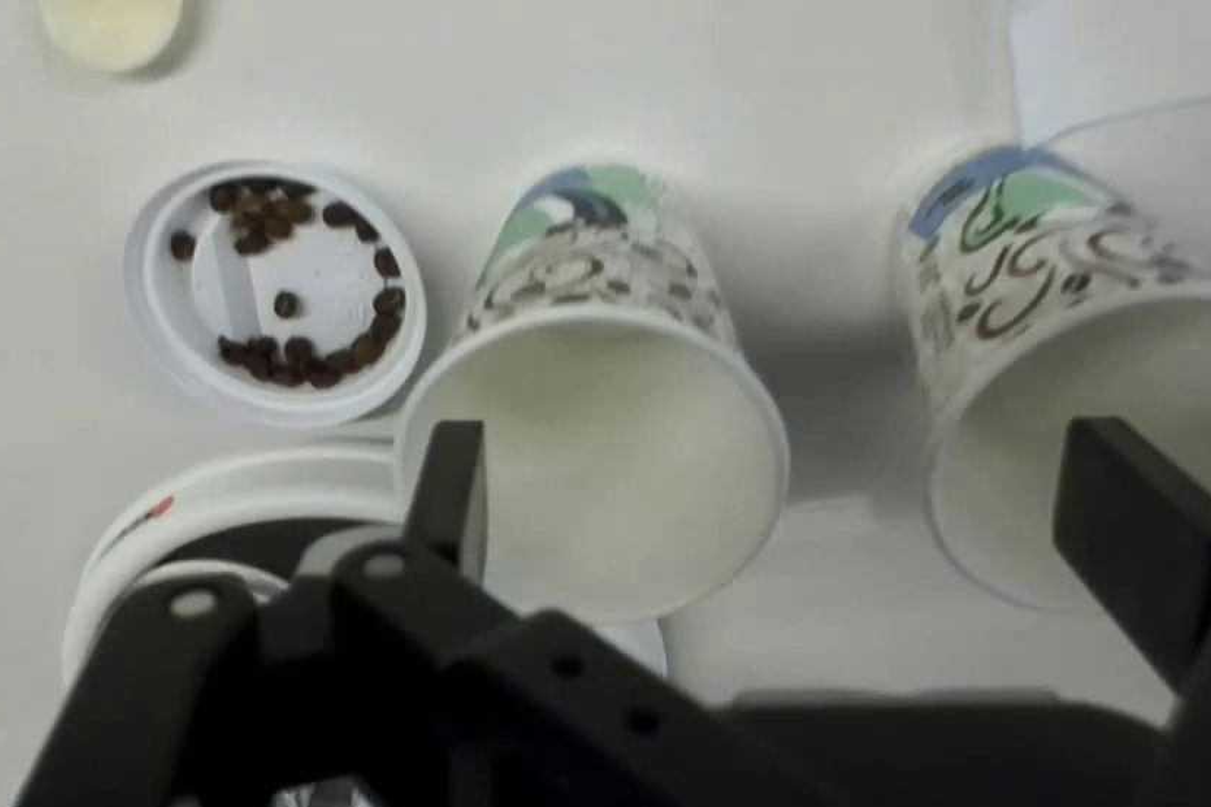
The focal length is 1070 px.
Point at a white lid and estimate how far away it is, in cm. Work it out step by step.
Position in the image: (145, 272)
Edges: (130, 295), (426, 295)
Size in pixels = 426 - 130 = 296 px
Actual size ~ 9.4 cm
Depth = focal length * actual size / size in pixels = 1070 * 9.4 / 296 = 34.0 cm
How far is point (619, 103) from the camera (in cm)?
30.7
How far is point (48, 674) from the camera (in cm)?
44.9
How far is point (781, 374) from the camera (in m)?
0.354
